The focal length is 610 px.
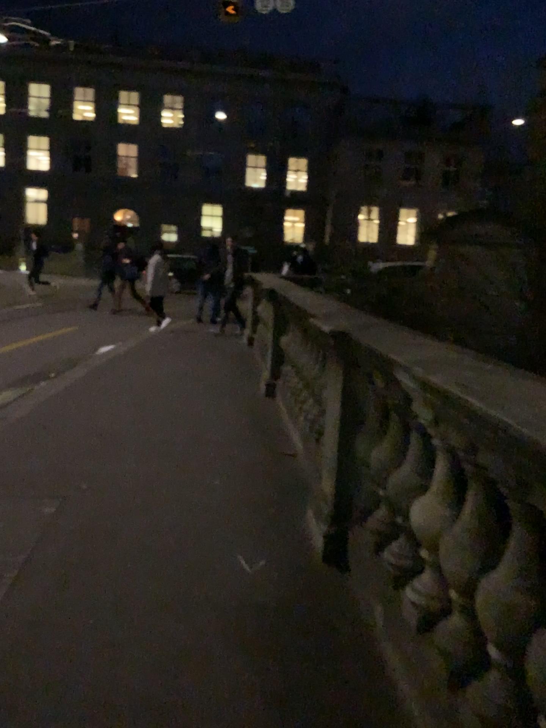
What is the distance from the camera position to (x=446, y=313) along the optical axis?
2.64 metres

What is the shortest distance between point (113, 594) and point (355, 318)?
5.12ft

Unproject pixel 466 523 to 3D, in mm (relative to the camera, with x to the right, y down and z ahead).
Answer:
(571, 491, 1790)

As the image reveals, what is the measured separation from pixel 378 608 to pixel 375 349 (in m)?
0.95

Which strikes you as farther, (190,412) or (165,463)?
(190,412)

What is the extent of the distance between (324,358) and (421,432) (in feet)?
5.71

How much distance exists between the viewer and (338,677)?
1.97 m

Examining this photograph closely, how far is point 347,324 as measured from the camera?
2697 mm

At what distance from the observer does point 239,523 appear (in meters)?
3.05

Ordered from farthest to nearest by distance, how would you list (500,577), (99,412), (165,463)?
(99,412)
(165,463)
(500,577)

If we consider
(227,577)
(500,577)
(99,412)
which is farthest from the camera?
(99,412)

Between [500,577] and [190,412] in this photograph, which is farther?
[190,412]

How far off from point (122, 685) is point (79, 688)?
0.13 m

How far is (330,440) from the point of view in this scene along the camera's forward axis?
3.23 meters

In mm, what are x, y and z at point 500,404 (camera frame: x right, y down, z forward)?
(479, 100, 1279)

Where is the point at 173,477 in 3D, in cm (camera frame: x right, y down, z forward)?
(-58, 72, 361)

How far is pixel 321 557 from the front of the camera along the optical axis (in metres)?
2.72

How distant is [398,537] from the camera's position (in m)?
2.37

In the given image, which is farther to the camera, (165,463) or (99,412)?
(99,412)

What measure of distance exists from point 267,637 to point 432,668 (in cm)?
62

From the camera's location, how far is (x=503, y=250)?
6.98 feet

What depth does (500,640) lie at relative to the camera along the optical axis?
142 centimetres

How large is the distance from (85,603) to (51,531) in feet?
2.19
